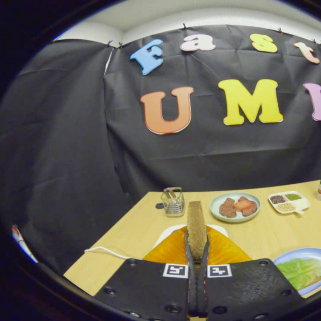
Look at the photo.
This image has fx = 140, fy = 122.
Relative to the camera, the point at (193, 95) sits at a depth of 29.1 inches.
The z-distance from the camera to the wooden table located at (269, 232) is 11.3 inches.
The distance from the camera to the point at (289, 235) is 9.2 inches.
